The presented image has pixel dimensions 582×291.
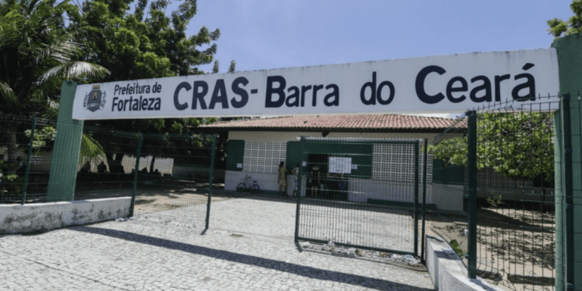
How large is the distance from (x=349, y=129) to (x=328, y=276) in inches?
372

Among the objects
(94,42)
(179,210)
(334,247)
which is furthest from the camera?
(94,42)

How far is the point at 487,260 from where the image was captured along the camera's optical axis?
5.03 meters

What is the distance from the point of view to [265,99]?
548cm

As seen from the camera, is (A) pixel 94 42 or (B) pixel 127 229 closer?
(B) pixel 127 229

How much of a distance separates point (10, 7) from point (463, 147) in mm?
13053

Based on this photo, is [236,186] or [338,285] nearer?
[338,285]

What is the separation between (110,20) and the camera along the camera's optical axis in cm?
1244

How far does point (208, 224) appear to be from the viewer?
6.79 meters

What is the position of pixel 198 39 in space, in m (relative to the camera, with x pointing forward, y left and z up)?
(16.89, 5.28, 6.07)

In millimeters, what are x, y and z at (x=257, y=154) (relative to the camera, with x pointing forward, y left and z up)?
(14703, 1684, -435)

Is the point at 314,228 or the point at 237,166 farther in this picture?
the point at 237,166

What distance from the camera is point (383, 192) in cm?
574

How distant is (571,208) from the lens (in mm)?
2395

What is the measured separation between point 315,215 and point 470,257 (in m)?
4.61

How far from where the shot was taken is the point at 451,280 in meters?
2.99

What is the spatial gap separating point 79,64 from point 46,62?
0.87 metres

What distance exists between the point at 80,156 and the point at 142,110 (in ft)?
9.02

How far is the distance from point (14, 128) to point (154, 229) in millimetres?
5565

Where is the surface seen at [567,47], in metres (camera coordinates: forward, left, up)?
(3.50, -3.28, 1.17)

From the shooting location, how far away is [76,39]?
1028 centimetres

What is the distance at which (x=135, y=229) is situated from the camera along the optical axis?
603cm

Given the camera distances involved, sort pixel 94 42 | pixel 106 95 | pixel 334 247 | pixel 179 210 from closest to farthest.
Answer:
pixel 334 247 → pixel 106 95 → pixel 179 210 → pixel 94 42
